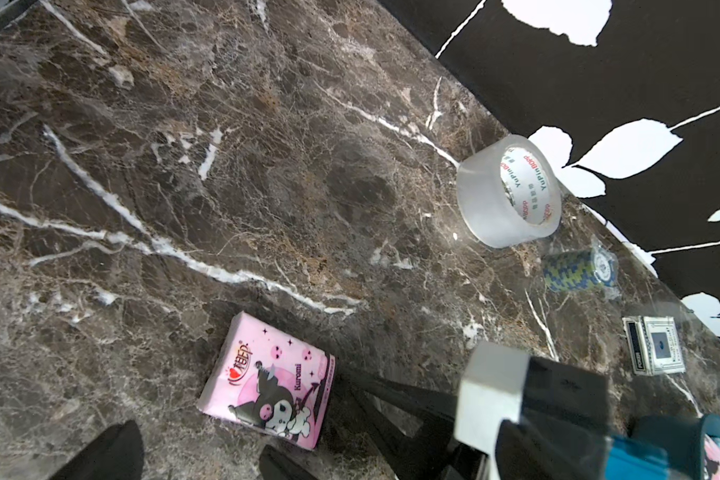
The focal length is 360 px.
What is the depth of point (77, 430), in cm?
18.1
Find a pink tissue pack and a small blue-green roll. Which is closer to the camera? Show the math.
Pink tissue pack: pixel (269, 384), depth ≈ 20.2 cm
Small blue-green roll: pixel (575, 269), depth ≈ 36.5 cm
Compare the depths: 20.2 < 36.5
Closer to the camera: pink tissue pack
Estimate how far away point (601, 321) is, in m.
0.426
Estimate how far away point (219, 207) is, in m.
0.242
